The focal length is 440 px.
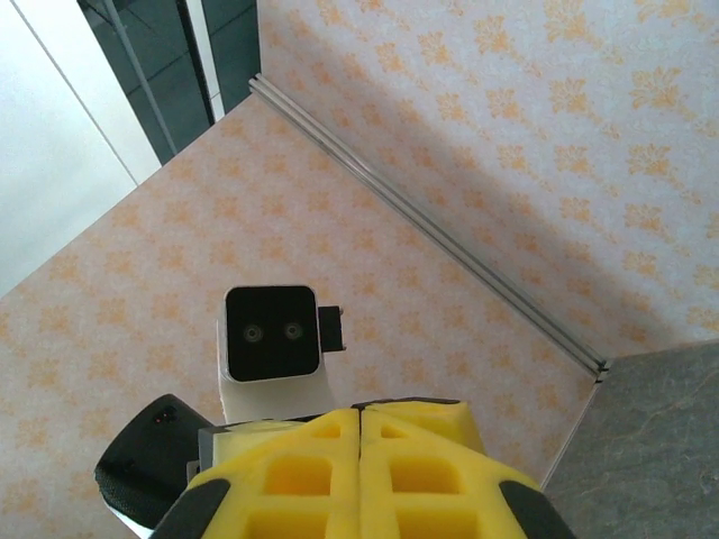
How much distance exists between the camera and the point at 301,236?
894mm

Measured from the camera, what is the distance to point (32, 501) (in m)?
0.688

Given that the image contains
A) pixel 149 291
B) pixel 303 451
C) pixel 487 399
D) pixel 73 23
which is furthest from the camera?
pixel 73 23

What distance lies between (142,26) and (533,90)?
108.54 inches

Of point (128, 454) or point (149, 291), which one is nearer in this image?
point (128, 454)

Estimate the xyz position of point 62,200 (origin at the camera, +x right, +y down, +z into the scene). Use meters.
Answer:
(-1.579, -0.342, 2.277)

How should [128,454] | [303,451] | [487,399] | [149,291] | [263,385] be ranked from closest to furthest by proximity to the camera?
[303,451] < [263,385] < [128,454] < [149,291] < [487,399]

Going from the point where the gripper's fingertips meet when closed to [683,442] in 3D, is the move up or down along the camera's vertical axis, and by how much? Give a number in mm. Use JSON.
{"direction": "down", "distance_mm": 195}

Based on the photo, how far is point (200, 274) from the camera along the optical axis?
0.837 meters

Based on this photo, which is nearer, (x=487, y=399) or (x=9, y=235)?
(x=487, y=399)

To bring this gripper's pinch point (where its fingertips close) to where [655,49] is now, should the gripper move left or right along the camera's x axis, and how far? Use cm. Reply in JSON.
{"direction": "right", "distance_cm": 29.3}

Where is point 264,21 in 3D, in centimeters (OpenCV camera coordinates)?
(-18.7, -46.0, 82.1)

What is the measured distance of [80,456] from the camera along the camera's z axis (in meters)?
0.716

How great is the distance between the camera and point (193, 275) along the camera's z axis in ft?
2.735

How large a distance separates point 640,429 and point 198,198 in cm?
86.6

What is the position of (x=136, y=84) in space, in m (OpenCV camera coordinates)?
(-1.285, -1.022, 2.458)

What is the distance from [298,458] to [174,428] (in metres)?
0.192

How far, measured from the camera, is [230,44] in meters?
2.918

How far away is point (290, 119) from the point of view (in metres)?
0.960

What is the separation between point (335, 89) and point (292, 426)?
2.614ft

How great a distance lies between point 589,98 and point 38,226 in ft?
8.550

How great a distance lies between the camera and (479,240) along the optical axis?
2.892ft

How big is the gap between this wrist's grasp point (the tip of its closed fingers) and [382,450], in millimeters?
22

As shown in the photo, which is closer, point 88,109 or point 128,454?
point 128,454

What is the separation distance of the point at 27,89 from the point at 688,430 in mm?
2346

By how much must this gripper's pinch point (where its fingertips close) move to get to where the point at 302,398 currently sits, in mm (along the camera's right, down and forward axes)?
(-28, 25, 106)

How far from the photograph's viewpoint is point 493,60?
567 millimetres
